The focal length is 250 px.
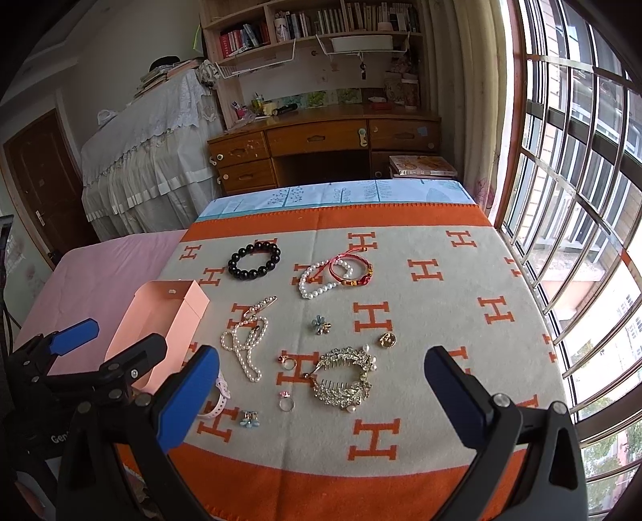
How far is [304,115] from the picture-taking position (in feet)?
3.599

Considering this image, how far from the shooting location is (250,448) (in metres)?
0.204

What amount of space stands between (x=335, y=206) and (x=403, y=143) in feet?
2.546

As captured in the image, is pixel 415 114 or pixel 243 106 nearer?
pixel 415 114

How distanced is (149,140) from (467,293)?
1.707 meters

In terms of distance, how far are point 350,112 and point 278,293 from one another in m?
1.070

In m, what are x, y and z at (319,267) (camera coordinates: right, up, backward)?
(-0.003, 0.013, -0.373)

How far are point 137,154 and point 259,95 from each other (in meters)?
0.908

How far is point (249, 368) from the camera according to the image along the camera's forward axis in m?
0.273

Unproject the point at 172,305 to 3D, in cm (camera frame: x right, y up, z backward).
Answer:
(-25.4, -4.9, -35.9)

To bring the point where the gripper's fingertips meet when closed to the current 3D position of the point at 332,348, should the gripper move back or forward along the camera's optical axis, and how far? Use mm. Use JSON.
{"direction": "forward", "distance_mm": 149}

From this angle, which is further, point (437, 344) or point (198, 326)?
point (198, 326)

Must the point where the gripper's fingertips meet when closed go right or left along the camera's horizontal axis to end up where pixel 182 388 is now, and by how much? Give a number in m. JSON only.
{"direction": "left", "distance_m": 0.052}

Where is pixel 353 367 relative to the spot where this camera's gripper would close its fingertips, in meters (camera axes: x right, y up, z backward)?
(0.034, -0.065, -0.128)

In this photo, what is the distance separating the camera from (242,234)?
0.470 meters

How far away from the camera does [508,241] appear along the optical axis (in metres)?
0.818

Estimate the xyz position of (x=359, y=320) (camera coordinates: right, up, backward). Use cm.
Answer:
(4.7, -5.4, -29.9)

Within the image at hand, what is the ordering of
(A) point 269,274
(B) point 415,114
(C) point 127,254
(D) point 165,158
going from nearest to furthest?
(A) point 269,274 → (C) point 127,254 → (B) point 415,114 → (D) point 165,158

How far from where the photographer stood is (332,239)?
1.364ft

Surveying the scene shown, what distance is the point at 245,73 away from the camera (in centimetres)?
101.6

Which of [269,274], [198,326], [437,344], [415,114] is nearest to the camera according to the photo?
[437,344]

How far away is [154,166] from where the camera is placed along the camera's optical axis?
3.582 ft

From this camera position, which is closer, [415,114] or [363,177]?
[415,114]

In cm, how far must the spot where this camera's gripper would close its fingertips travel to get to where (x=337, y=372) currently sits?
14.5

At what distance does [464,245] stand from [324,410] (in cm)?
33.4

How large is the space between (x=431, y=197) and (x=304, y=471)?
20.95 inches

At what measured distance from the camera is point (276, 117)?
1209mm
